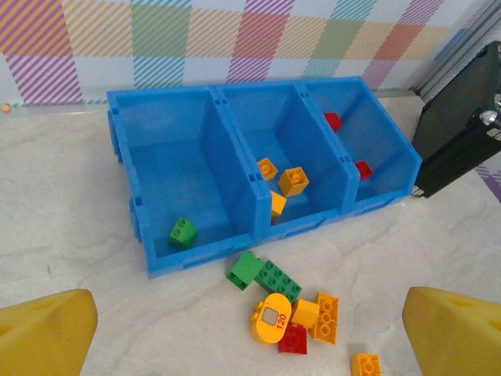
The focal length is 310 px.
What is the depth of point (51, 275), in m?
0.377
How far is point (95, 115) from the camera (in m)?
0.515
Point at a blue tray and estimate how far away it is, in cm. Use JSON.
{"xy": [190, 144], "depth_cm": 53.0}
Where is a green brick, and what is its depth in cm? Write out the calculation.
Location: (270, 278)
Edge pixels: (261, 269), (295, 299)
Size in pixels = √((295 − 261)² + (299 − 269)²) = 45 px
Physical size ≈ 6.2 cm
Depth = focal length × physical size ÷ size in pixels = 310 × 6.2 ÷ 45 = 42.7 cm
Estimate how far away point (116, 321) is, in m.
0.371
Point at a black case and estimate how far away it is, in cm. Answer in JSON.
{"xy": [452, 141], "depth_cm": 50.4}
